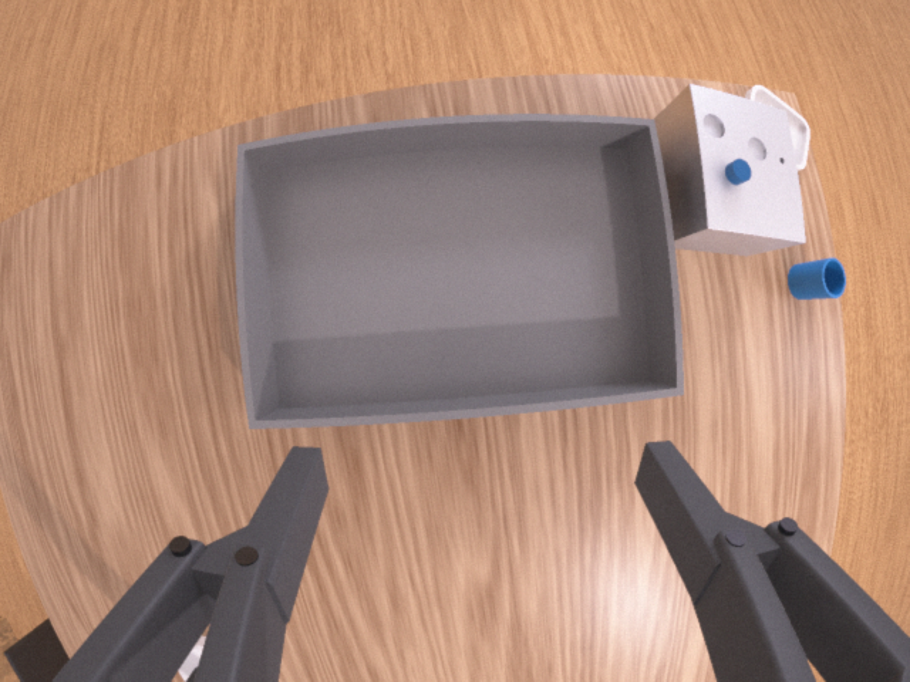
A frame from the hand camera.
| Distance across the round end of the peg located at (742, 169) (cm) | 1.6 cm |
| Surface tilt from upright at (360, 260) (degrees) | 90 deg |
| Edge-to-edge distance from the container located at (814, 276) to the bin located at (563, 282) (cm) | 15.4 cm |
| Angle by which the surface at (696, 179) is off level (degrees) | 89 deg |
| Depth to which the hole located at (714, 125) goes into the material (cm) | 0.4 cm |
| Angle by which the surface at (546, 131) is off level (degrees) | 90 deg |
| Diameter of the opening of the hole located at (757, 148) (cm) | 1.8 cm |
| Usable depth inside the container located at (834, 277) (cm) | 4.4 cm |
